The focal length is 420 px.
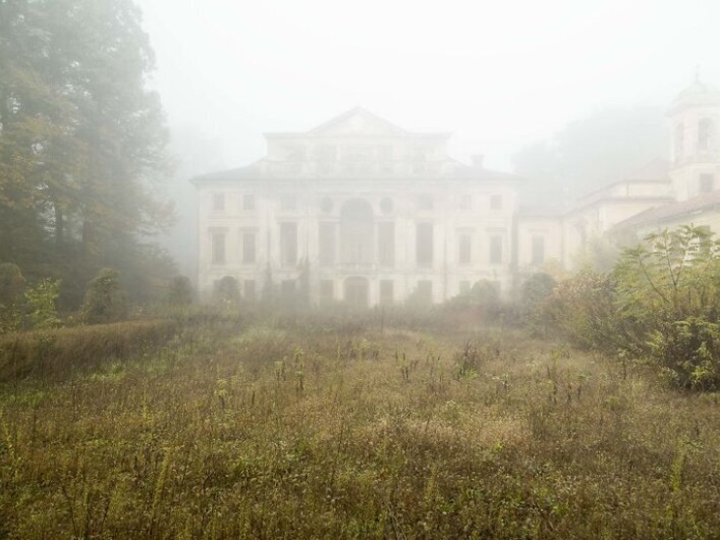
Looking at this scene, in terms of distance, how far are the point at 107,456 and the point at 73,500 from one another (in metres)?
0.99

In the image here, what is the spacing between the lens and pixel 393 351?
11757 mm

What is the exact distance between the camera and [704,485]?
4174mm

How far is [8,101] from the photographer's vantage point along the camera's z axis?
59.9 ft

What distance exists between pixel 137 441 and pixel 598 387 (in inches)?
298

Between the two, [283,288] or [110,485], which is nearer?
[110,485]

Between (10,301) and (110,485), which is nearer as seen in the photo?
(110,485)

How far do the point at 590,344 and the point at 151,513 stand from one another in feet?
38.0

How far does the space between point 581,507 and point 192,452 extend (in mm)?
4059

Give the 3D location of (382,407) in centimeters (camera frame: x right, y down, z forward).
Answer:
(35, 215, 653)

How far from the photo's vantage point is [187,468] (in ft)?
14.2

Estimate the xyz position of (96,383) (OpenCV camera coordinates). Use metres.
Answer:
(-4.93, 2.12, 7.81)

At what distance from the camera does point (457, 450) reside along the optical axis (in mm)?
4962

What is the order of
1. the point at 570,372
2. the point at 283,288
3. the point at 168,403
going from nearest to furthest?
the point at 168,403
the point at 570,372
the point at 283,288

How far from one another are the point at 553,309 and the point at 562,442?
11444 mm

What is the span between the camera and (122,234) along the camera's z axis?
24.1 m

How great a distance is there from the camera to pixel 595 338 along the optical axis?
37.6ft

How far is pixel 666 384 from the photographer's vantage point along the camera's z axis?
7.76 meters

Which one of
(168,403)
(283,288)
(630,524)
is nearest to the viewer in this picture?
(630,524)

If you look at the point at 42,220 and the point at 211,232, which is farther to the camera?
the point at 211,232

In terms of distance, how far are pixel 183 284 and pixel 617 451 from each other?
66.0 feet

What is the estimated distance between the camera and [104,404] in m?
6.48

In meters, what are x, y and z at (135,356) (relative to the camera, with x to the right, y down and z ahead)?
(-5.59, 2.16, 10.37)
